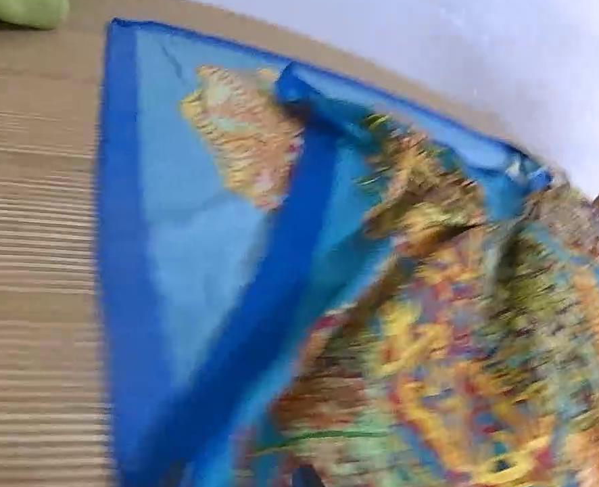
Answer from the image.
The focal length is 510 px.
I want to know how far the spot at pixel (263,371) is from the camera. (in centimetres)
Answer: 28
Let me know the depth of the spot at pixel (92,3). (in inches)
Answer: 23
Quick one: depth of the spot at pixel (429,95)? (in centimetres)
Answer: 93
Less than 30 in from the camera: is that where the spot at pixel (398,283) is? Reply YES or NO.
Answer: YES
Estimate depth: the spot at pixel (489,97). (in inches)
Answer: 40
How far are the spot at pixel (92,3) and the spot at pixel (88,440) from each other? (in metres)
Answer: 0.58
